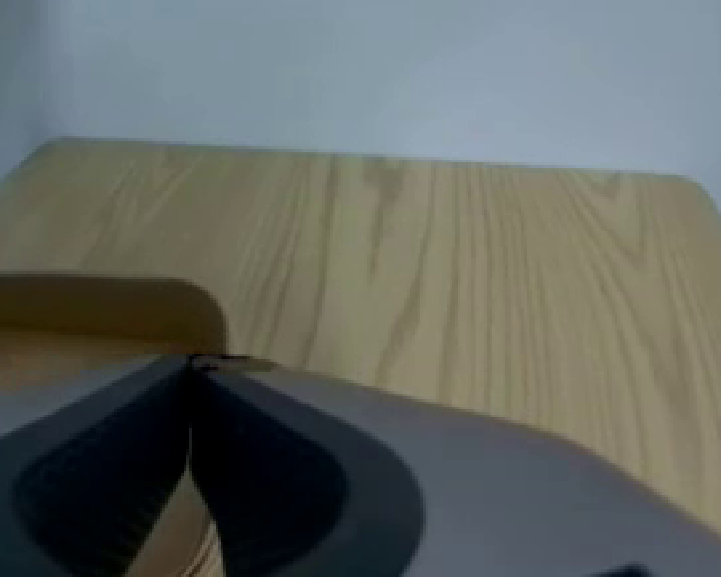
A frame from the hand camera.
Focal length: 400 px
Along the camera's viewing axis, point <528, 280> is 24 centimeters out.
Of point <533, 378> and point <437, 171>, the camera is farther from point <437, 171>.
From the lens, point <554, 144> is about 28 centimeters away.
